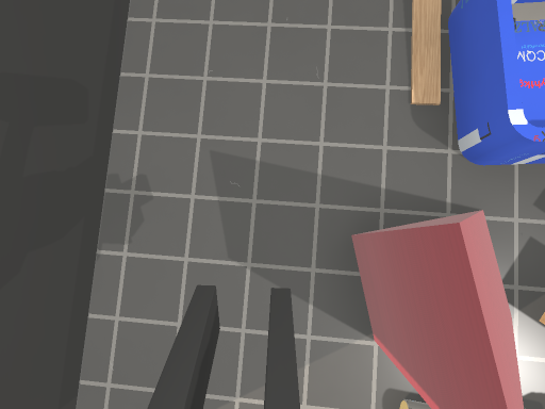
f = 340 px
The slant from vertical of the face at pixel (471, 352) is 0°.
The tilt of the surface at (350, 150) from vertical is 90°.
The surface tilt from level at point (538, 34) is 0°.
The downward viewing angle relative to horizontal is 83°.
